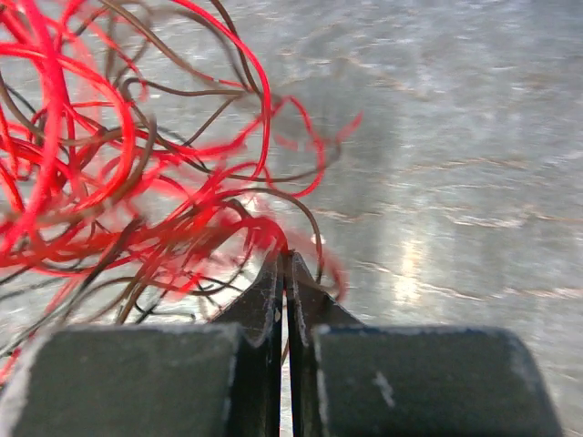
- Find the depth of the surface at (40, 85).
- about 24.2 centimeters
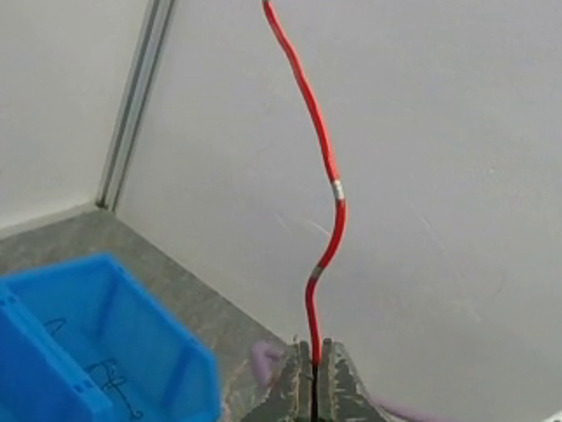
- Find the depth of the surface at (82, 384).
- about 65.0 centimeters
